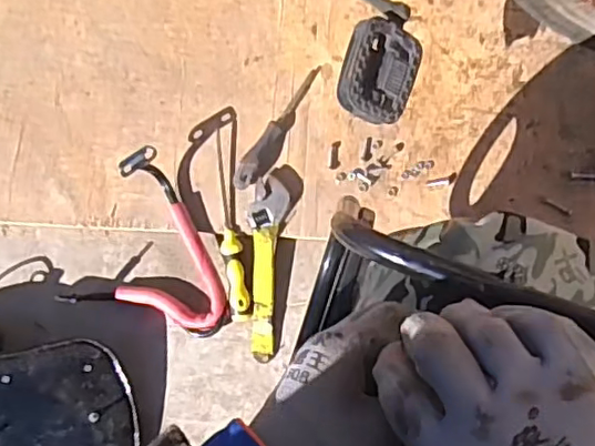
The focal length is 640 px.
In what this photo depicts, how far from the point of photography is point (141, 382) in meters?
0.863

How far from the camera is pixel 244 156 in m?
0.858

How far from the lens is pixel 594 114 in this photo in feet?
2.635

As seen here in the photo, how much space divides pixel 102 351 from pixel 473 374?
66.2cm

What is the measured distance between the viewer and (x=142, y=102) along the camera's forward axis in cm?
90.9

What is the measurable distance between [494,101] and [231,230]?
38.1 cm

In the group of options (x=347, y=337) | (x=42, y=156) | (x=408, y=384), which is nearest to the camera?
(x=408, y=384)

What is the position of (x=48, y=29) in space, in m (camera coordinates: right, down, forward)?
(-0.346, -0.268, 0.951)

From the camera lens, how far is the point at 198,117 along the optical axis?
2.940ft

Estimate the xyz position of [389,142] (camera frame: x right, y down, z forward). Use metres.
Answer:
(0.121, -0.104, 0.844)

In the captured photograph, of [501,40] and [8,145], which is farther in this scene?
[8,145]

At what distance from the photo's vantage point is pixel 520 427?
0.260 meters

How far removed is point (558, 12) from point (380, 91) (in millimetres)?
210

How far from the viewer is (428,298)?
39.9 centimetres

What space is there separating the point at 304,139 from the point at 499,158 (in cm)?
25.4

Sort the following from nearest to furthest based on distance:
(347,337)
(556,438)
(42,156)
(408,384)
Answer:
(556,438), (408,384), (347,337), (42,156)

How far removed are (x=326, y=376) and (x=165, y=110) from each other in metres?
0.641

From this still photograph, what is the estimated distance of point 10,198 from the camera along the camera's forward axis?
0.925 m

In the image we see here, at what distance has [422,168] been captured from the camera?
834 mm

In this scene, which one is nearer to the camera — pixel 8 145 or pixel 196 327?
pixel 196 327

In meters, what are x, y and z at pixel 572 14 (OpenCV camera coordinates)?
(0.292, -0.219, 0.685)

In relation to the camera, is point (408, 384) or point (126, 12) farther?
point (126, 12)

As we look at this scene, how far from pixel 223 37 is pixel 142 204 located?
0.252 meters
